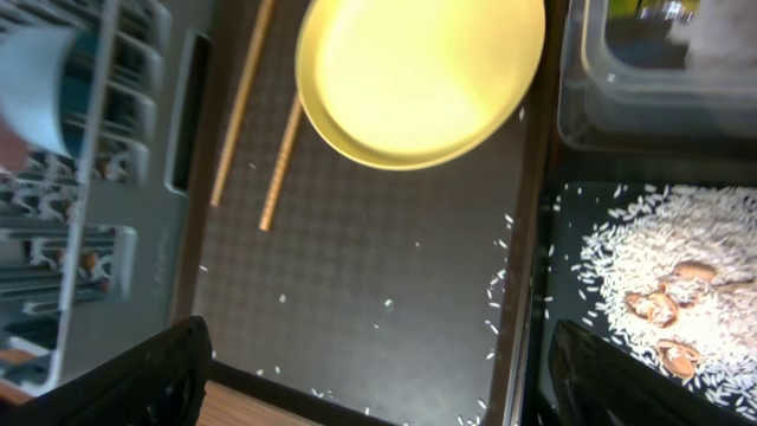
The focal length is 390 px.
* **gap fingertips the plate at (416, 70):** 24.5 centimetres
